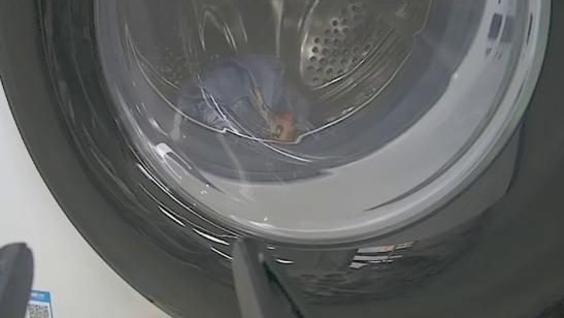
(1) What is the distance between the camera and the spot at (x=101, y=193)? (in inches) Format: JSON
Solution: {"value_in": 16.8}
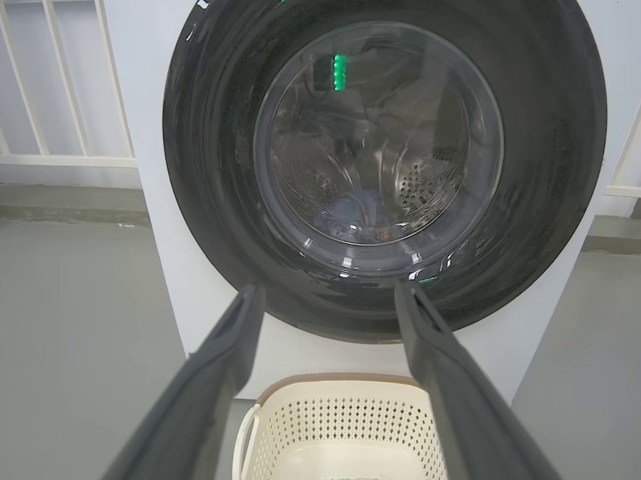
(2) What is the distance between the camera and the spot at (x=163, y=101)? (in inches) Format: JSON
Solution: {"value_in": 13.1}
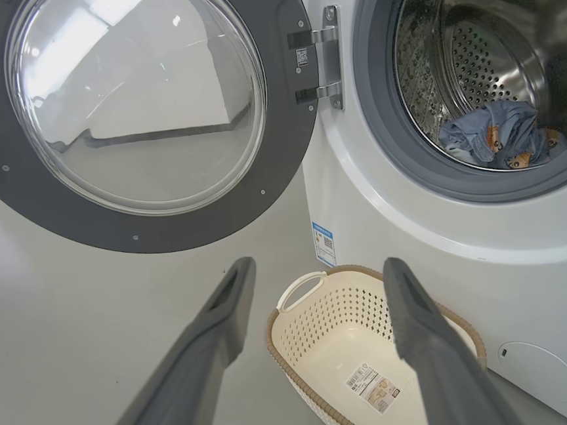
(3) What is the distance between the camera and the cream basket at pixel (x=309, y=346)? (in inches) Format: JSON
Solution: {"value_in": 22.5}
